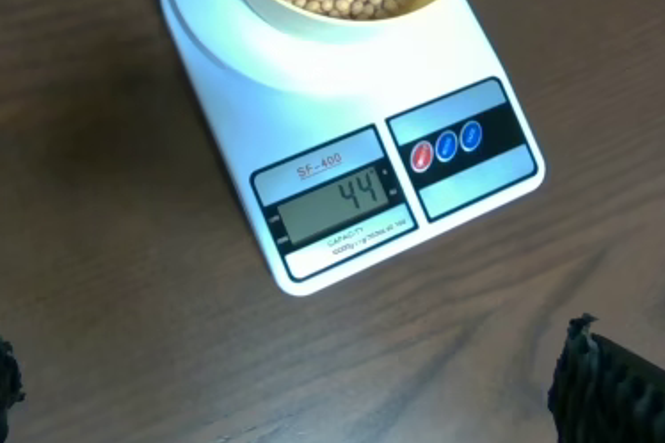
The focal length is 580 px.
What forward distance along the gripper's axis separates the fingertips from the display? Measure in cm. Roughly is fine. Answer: That'd be 17 cm.
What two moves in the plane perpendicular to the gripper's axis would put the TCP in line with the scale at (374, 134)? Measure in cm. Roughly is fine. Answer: You'd move 4 cm right and 4 cm down.
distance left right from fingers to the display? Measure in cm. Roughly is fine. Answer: Approximately 3 cm right.
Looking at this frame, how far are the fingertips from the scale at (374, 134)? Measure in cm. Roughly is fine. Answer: Around 20 cm, I'd say.
